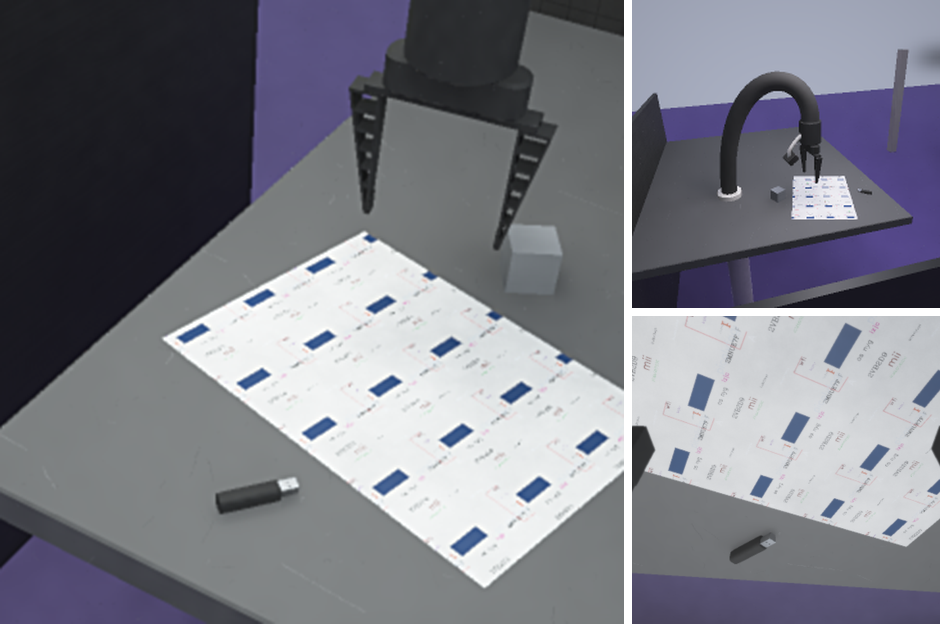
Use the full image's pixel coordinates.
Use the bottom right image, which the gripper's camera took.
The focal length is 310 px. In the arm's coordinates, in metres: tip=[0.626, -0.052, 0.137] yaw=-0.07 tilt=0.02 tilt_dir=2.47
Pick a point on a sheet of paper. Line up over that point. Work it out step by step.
Sheet of paper: at (803, 364)
Spot straight below the gripper: (798, 332)
Gap right in the image: about 0.003 m
Gap up in the image: about -0.020 m
Image right, in the arm's axes = (cos(yaw), sin(yaw)) = (cos(-0.07), sin(-0.07)) = (0.998, -0.070)
Image up, in the arm's axes = (-sin(yaw), cos(yaw)) = (0.070, 0.998)
Move = gap right * image right + gap up * image up = 0.003 * (0.998, -0.070) + (-0.020) * (0.070, 0.998) = (0.002, -0.020) m
Target = tip + move = (0.626, -0.052) + (0.002, -0.020) = (0.628, -0.072) m
Distance to move = sqrt(0.002^2 + (-0.020)^2) = 0.02010 m
Already lined up (within 0.02 m)? 0.02010 >= 0.02, so no
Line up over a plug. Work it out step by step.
Plug: at (752, 548)
Spot straight below the gripper: (798, 332)
Gap right in the image: about -0.041 m
Gap up in the image: about -0.195 m
Image right, in the arm's axes = (cos(yaw), sin(yaw)) = (cos(-0.07), sin(-0.07)) = (0.998, -0.070)
Image up, in the arm's axes = (-sin(yaw), cos(yaw)) = (0.070, 0.998)
Move = gap right * image right + gap up * image up = -0.041 * (0.998, -0.070) + (-0.195) * (0.070, 0.998) = (-0.055, -0.192) m
Target = tip + move = (0.626, -0.052) + (-0.055, -0.192) = (0.571, -0.244) m
Distance to move = sqrt((-0.055)^2 + (-0.192)^2) = 0.200 m
Already lined up (within 0.02 m)? 0.200 >= 0.02, so no
